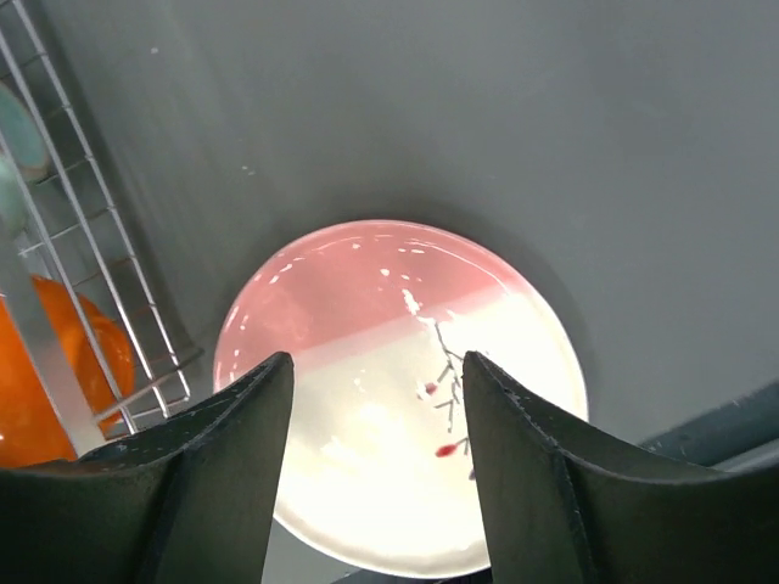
How far would my fingertips travel in a straight line to get to the pale pink plate seen at [377, 304]? [inches]
4.4

If the gripper were to line up with the orange mug seen at [33, 438], would it shift left or right?
left

